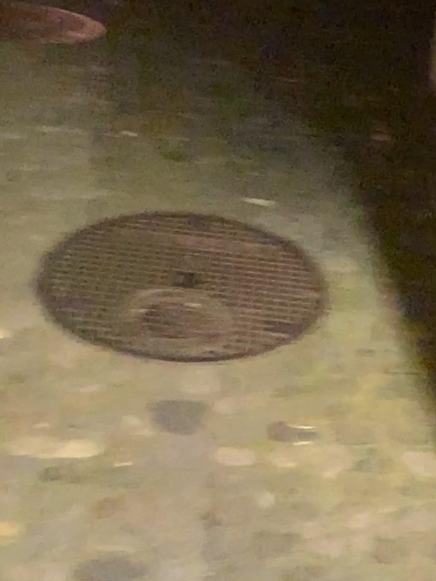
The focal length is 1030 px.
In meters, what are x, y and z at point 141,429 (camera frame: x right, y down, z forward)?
(-0.15, 0.26, 2.03)

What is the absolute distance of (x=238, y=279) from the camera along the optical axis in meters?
2.57

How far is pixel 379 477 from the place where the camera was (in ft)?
6.39

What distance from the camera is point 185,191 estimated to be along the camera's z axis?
9.80ft

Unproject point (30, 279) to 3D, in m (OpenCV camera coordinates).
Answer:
(-0.45, -0.03, 2.48)

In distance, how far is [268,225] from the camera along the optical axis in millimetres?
2843

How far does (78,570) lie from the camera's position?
5.59ft

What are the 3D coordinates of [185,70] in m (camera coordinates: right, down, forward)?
(-0.13, -0.86, 4.00)

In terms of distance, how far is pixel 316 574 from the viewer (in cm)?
173

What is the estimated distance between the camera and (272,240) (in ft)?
9.08

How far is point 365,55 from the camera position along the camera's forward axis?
14.6ft

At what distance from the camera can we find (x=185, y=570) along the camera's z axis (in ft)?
5.65
